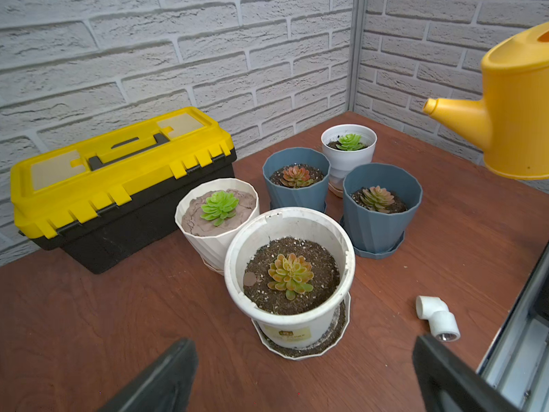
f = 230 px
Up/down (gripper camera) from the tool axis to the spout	up
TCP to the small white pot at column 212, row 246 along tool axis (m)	0.242
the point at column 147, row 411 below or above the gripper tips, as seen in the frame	below
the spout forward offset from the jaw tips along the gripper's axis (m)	0.224
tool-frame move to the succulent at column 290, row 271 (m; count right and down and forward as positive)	[-0.022, 0.116, 0.180]
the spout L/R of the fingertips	right
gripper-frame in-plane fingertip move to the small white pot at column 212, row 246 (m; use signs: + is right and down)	[-0.149, 0.122]
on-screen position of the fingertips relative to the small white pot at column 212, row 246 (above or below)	below
